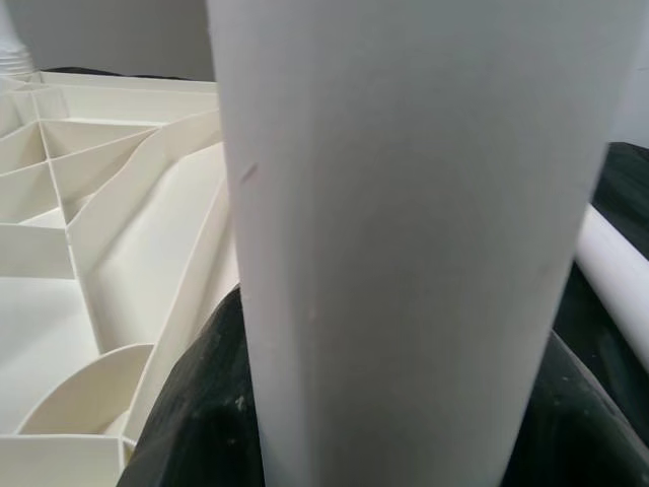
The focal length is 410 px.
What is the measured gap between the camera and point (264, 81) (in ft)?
0.164

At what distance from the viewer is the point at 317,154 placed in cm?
4.9

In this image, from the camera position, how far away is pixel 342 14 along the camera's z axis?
0.044 meters

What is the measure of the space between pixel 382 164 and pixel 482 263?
0.060 ft

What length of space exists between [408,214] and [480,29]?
2.1 centimetres

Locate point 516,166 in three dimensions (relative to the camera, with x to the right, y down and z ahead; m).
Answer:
(0.023, -0.008, 0.048)

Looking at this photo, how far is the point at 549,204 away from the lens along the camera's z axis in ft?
0.169

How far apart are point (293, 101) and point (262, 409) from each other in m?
0.042

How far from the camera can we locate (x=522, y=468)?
0.192ft

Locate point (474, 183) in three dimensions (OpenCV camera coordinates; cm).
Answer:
(1.8, -0.7, 4.9)

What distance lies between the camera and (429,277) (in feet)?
0.174

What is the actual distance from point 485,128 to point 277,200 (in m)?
0.027

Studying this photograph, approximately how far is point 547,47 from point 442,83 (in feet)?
0.039

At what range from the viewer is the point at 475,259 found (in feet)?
0.172

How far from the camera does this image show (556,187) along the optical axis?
5.1 cm

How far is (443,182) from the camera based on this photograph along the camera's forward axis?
0.049 meters

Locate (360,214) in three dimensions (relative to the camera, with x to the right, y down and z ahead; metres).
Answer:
(0.005, -0.003, 0.051)
